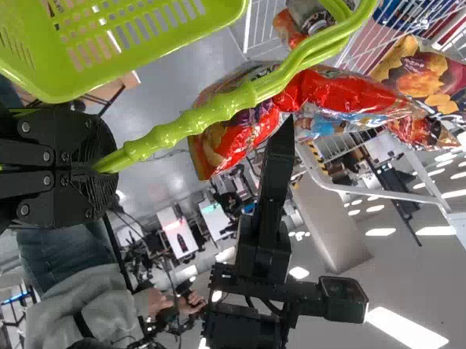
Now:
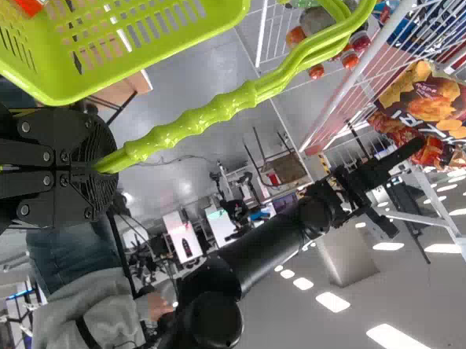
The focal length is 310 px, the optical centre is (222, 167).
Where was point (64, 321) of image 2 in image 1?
[60, 317]
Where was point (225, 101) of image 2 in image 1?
moved
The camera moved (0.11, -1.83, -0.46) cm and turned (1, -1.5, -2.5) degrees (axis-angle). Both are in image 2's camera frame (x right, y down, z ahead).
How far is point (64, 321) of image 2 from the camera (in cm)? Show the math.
Same point in image 1: (60, 317)
Lens distortion: small
Without the rotation = (60, 317) rotated by (-1, 1.5, 2.5) degrees = (62, 315)
Shift in y = 315 - 321 = -6 px, too small to triangulate
Depth ≈ 101.4 cm
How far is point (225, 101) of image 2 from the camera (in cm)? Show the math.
Same point in image 1: it moved, so can't triangulate
Depth ≈ 20.4 cm
